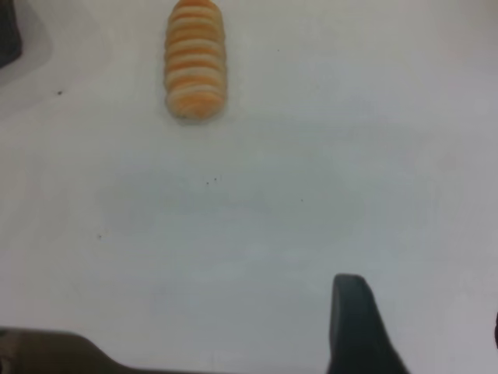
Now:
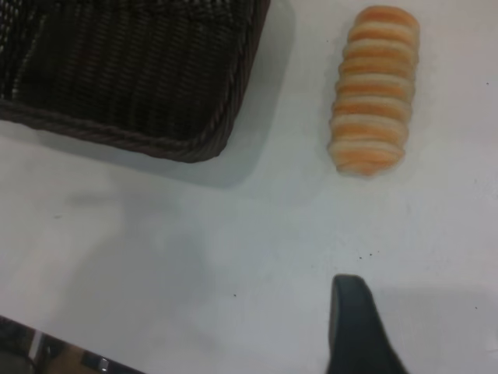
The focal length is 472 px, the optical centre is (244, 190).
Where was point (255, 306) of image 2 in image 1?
[120, 240]
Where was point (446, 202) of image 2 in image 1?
[264, 133]
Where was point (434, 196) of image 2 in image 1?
[255, 130]
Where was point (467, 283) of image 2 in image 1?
[289, 186]
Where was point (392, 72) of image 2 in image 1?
[206, 38]
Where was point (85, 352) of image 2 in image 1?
out of view
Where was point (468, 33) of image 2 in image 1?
[258, 21]
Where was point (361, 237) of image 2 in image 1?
[204, 168]
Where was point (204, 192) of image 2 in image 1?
[58, 155]
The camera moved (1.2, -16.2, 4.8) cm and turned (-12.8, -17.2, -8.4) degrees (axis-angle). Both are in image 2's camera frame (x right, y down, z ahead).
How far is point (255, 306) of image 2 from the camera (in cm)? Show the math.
Match in image 1: (120, 240)
Lens distortion: small
Without the rotation = (120, 240) rotated by (12.8, 17.2, 8.4) degrees = (266, 126)
Disparity in y = 126 - 306 = -180 px
Pixels from centre = 126 - 190 = -64 px
Depth = (focal length * move down - pixels from centre * move ahead) / disparity = (472 * (-16.2) - (-64) * 4.8) / (-180) = (-7646.4 - (-307.2)) / (-180) = -7339.2 / (-180) = 40.8 cm
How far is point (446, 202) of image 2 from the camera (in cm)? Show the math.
Match in image 1: (264, 133)
Lens distortion: small
Without the rotation = (264, 133) rotated by (12.8, 17.2, 8.4) degrees = (436, 28)
Disparity in y = 28 - 202 = -174 px
Pixels from centre = 28 - 190 = -162 px
Depth = (focal length * move down - pixels from centre * move ahead) / disparity = (472 * (-16.2) - (-162) * 4.8) / (-174) = (-7646.4 - (-777.6)) / (-174) = -6868.8 / (-174) = 39.5 cm
